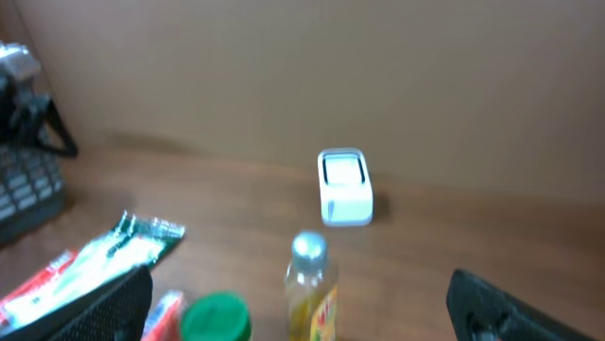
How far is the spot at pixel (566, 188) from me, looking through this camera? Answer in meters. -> 0.56 m
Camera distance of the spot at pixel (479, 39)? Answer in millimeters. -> 491 mm
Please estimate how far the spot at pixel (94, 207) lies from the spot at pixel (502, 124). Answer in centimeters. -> 80 cm
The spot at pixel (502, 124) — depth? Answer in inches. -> 21 in
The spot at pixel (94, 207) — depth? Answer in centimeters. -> 62 cm
